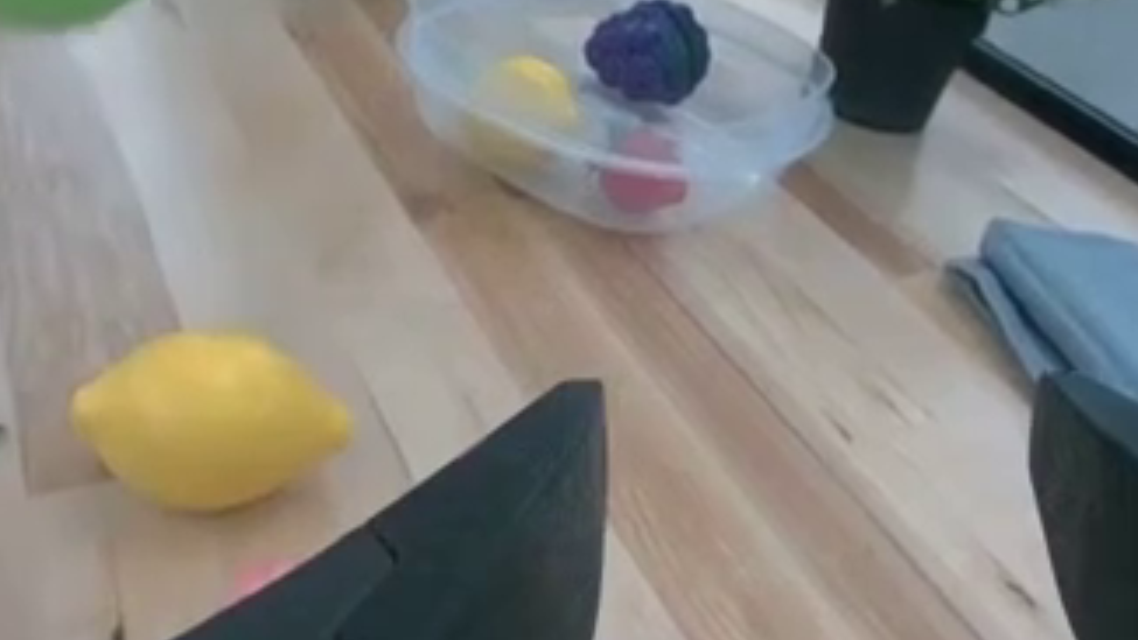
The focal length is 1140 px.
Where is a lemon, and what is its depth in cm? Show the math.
Pixel: (208, 421)
Edges: (160, 341), (259, 494)
Apparent size = √((259 - 160)² + (494 - 341)²) = 182 px
True size ≈ 4.3 cm
Distance = focal length · true size / apparent size = 1140 · 4.3 / 182 = 26.9 cm
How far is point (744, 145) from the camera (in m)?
0.454
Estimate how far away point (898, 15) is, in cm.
56.5
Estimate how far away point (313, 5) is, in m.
0.566
